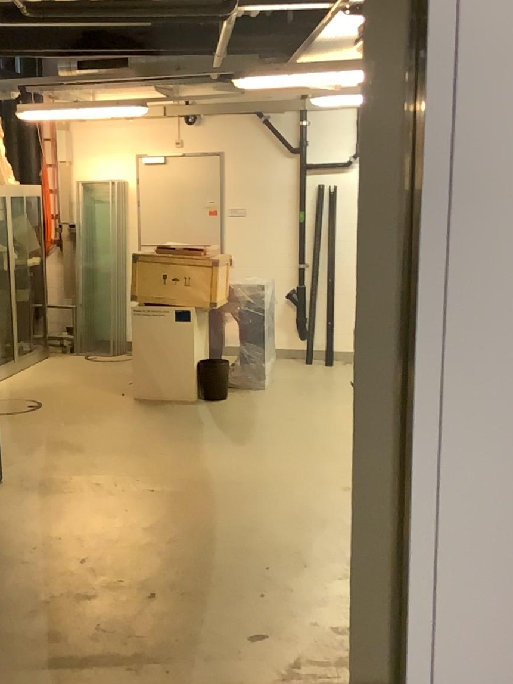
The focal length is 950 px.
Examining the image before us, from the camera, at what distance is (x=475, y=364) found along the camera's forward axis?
2.32 ft

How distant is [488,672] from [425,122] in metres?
0.43

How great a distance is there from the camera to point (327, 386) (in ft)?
9.83

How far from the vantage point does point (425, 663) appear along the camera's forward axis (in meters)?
0.75

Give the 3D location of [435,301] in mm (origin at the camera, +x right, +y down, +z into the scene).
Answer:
(128, -29, 696)

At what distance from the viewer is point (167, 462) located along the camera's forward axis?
1.75 meters

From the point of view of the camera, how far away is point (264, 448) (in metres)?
2.93

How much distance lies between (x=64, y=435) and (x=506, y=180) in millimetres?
1214

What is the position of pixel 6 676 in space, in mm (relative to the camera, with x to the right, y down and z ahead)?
(-941, 1260, 3478)

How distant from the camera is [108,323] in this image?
59.1 inches

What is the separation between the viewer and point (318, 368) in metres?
3.02

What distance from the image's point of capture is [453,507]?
0.73m

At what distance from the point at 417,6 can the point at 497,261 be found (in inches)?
7.3

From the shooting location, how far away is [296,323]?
3.00 meters

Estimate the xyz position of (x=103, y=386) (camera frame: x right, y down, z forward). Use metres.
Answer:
(-0.27, 0.08, 1.69)
